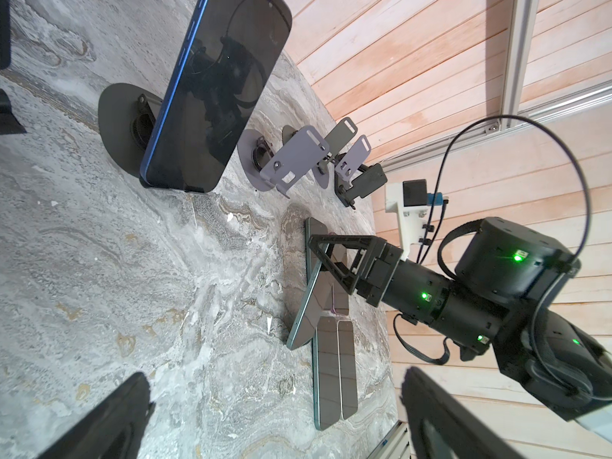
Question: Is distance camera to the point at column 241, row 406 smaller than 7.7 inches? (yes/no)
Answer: No.

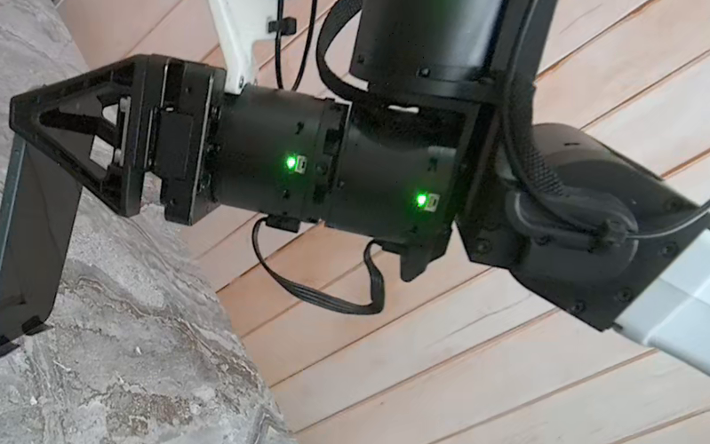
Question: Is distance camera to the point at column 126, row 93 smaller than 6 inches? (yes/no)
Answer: No.

